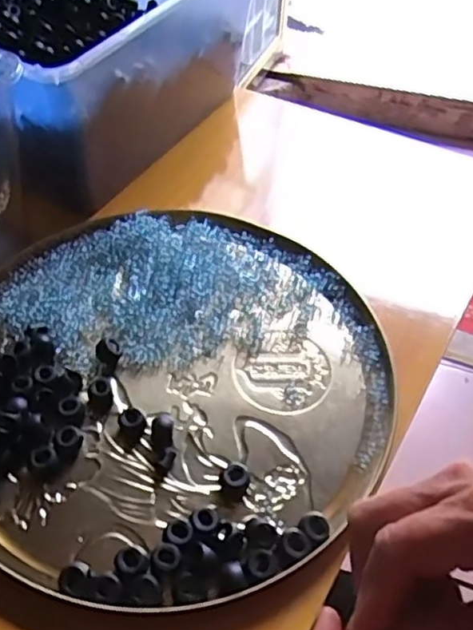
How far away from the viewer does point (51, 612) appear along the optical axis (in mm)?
302

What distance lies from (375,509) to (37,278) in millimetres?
293

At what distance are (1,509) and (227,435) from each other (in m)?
0.14

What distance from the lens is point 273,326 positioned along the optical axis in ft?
1.42

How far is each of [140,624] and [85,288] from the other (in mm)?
231

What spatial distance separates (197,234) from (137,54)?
150mm

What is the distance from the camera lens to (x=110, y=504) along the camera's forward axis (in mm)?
347

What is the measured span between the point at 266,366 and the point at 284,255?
0.10 meters

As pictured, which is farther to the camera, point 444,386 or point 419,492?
point 444,386

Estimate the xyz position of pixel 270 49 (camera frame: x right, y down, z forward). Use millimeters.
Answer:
(80, -645, 1496)

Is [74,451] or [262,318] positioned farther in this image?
[262,318]

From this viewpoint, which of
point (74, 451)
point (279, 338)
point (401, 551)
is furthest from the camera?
point (279, 338)

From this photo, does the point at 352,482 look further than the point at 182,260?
No

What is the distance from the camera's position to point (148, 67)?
48.6 centimetres

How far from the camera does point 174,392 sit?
15.67 inches

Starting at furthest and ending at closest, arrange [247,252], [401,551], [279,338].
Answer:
[247,252], [279,338], [401,551]

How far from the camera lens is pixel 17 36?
0.59 metres

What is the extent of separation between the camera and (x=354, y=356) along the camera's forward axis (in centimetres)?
41.8

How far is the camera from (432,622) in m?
0.25

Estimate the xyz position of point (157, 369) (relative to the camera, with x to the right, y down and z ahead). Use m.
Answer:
(-0.053, 0.036, 0.407)

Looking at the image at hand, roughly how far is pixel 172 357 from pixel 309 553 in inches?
5.96

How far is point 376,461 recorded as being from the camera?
1.236 feet

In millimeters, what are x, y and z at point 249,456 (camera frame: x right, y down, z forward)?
(7, 85, 374)
